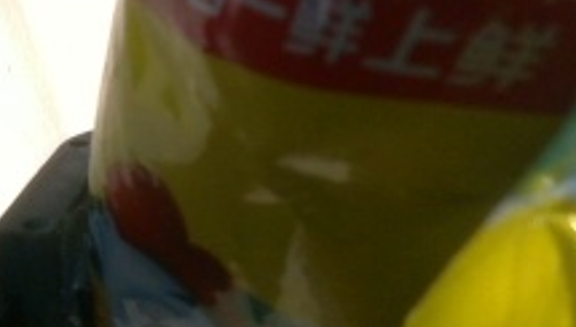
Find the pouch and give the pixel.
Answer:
[381,113]

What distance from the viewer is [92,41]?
10.07 inches

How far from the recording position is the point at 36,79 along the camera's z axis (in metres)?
0.217

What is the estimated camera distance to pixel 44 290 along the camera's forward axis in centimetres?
7.0

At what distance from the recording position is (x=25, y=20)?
22.4 cm
